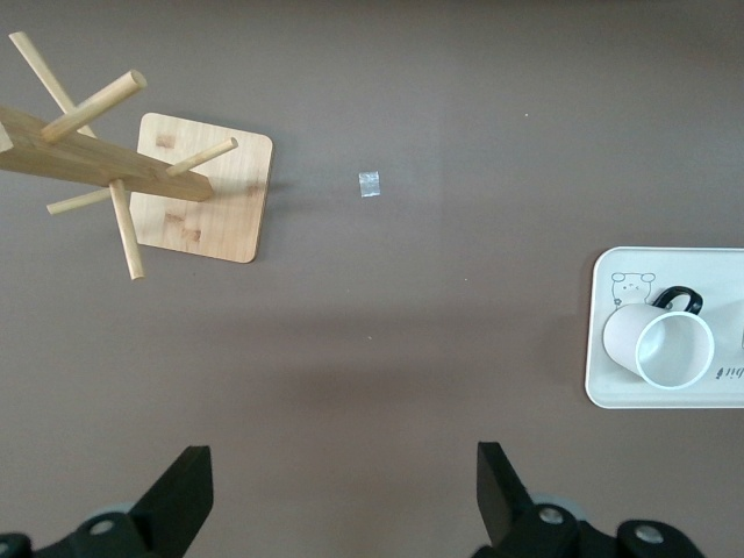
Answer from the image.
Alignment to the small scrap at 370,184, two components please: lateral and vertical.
Right by 2 mm, up by 152 mm

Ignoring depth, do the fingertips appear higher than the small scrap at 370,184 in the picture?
No

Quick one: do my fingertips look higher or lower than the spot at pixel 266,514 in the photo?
Higher

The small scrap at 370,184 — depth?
571 mm

